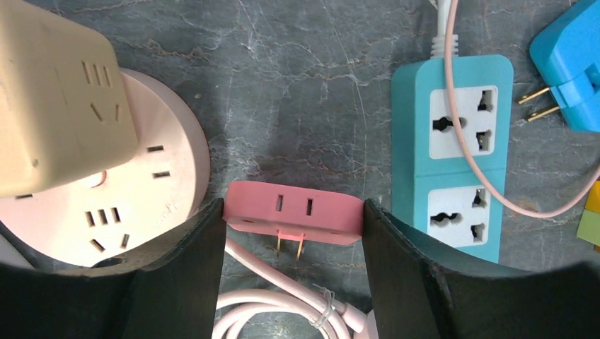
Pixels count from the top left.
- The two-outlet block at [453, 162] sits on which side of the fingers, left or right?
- right
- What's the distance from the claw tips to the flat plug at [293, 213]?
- 0.023 m
